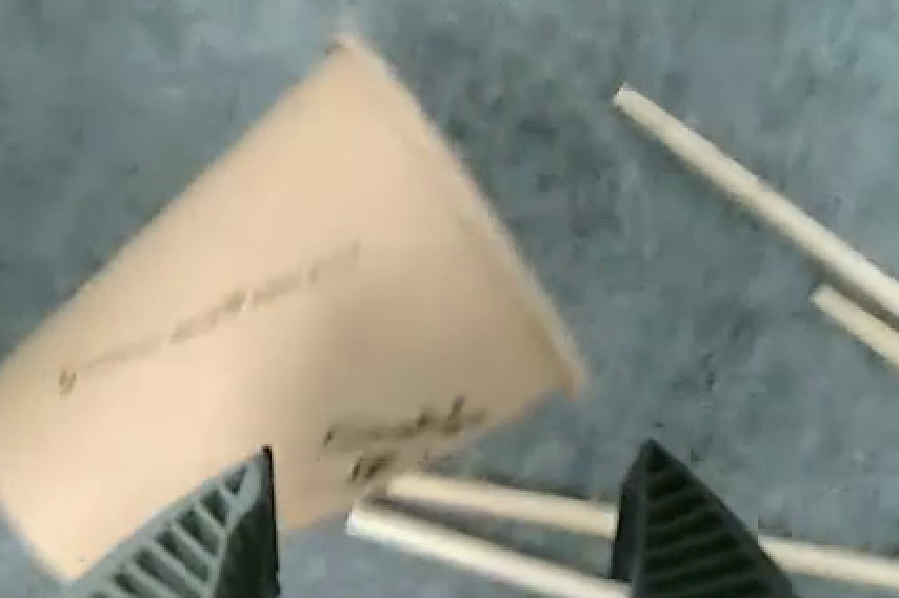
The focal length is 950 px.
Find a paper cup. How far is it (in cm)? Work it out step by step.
Position in the image: (329, 306)
Edge pixels: (6, 508), (483, 199)
Apparent span = √((483 − 6)² + (508 − 199)²) = 568 px
Actual span ≈ 9.0 cm
Distance = focal length × actual span ÷ apparent span = 950 × 9.0 ÷ 568 = 15.1 cm
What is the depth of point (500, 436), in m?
0.210
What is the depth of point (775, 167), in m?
0.212
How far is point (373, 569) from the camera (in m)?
0.209
